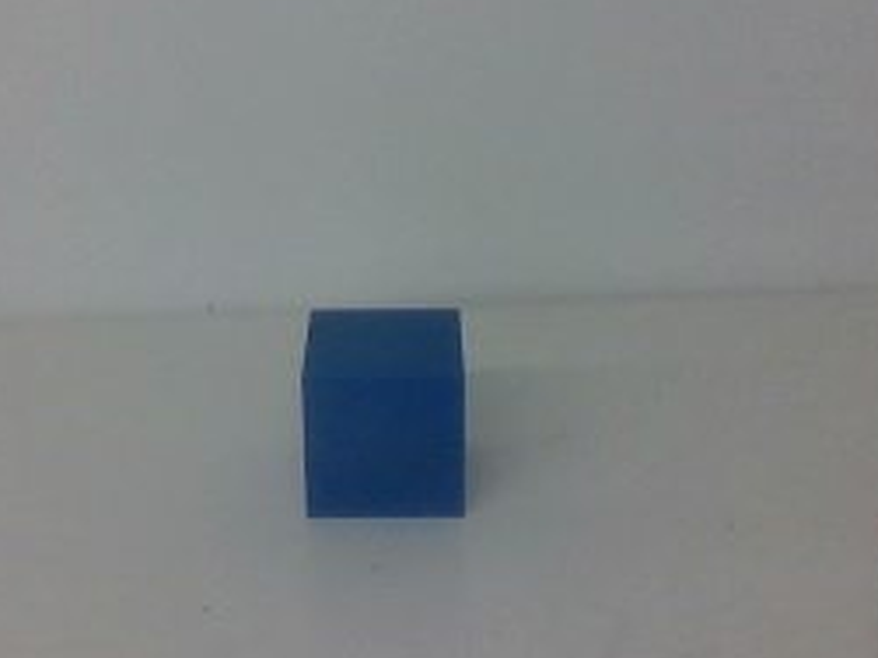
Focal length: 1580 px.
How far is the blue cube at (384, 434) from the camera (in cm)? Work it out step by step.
Real size: about 7.0 cm
Endpoints: (384, 309), (384, 516)
Size in the image = 516 - 309 = 207 px
Distance from the camera = focal length * real size / size in the image = 1580 * 7.0 / 207 = 53.4 cm
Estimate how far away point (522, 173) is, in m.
0.626
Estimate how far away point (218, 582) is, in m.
0.478
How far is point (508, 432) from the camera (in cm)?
55.6
